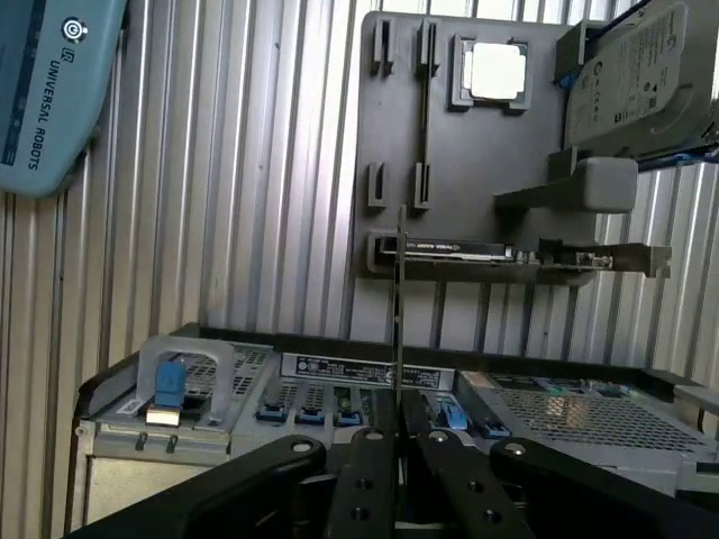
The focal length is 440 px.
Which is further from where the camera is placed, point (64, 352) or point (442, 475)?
point (64, 352)

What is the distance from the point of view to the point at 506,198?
346mm

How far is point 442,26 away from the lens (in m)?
0.36

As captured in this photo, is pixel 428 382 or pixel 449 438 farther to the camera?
pixel 428 382

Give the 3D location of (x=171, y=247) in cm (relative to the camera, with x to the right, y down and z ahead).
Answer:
(-15.4, -2.2, 36.2)

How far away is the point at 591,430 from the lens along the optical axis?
26.8 centimetres

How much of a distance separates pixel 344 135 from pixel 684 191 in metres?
0.31

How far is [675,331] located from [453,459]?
40.6 centimetres

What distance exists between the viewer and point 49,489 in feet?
1.22

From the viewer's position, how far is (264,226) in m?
0.37

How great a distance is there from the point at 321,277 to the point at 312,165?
0.307 feet

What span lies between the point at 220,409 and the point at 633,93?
1.042 feet

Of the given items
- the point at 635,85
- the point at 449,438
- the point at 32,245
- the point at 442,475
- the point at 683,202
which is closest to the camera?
the point at 442,475

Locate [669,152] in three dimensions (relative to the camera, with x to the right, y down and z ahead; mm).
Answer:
(180, -71, 254)

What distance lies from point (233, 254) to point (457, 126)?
0.700 ft

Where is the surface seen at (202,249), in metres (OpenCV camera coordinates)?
(-0.128, -0.021, 0.363)

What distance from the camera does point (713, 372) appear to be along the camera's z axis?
1.326 ft

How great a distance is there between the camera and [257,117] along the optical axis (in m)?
0.36

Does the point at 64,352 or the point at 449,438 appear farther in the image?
the point at 64,352

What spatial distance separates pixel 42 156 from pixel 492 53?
0.35 meters

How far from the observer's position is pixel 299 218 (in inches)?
14.46

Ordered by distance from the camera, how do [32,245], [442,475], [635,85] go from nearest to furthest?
[442,475], [635,85], [32,245]

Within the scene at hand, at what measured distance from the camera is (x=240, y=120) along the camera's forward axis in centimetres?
36.1
